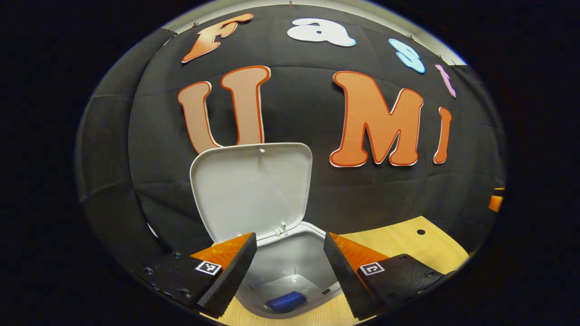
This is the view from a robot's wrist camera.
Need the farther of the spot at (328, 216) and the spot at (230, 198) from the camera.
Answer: The spot at (328, 216) sits farther back.
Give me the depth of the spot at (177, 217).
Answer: Somewhere near 45.9 cm.
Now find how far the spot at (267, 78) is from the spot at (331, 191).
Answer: 41.0 cm
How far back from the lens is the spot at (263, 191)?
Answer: Roughly 23.4 cm from the viewpoint.
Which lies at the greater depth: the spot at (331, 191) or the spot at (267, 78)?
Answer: The spot at (331, 191).
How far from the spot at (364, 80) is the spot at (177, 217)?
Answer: Straight line: 90.3 cm.
